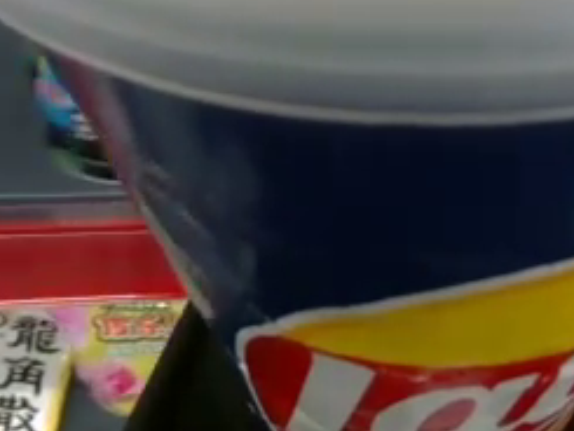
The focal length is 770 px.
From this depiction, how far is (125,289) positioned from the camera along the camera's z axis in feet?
1.062

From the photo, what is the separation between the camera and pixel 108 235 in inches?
12.11

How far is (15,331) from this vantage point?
0.689 meters

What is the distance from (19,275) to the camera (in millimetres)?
313

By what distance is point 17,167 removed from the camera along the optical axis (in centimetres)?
31.3

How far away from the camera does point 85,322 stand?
23.24 inches

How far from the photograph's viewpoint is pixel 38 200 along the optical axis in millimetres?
303
